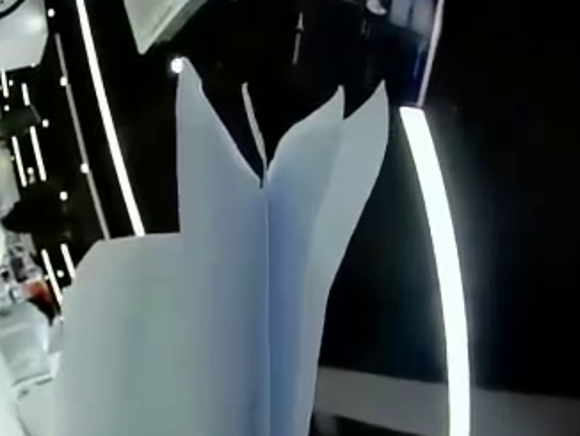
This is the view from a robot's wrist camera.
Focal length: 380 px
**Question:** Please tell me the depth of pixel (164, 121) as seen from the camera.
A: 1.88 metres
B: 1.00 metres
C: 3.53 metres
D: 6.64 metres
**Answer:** C

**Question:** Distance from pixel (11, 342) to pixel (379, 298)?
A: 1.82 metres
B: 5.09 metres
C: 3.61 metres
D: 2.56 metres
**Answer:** D

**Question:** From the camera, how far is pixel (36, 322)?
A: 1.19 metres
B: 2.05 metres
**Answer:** B

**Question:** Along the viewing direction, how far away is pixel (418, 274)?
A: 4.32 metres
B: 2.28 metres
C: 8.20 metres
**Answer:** B

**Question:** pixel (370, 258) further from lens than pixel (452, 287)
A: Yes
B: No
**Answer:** A

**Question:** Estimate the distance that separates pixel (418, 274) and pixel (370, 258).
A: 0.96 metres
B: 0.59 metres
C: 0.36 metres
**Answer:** C

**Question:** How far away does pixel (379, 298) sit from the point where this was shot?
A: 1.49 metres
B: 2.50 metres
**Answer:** B

